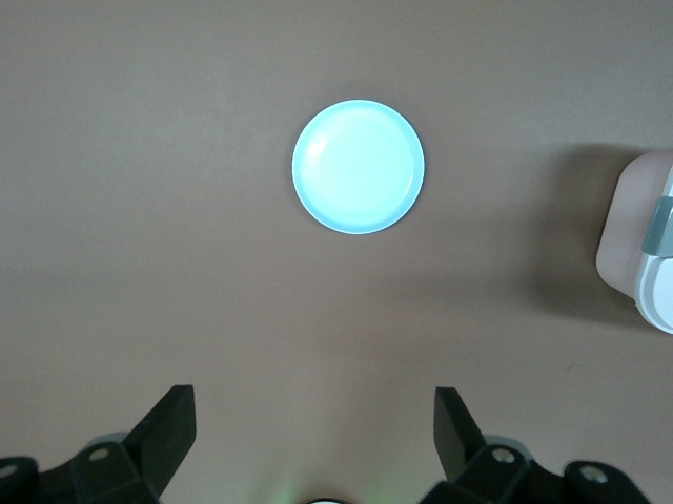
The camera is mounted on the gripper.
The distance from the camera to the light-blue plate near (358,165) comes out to 58.4 cm.
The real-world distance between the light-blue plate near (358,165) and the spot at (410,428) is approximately 43.7 cm.
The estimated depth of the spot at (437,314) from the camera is 63.2 cm.
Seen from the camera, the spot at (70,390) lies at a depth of 68.9 cm.
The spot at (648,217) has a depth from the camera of 47.5 cm.
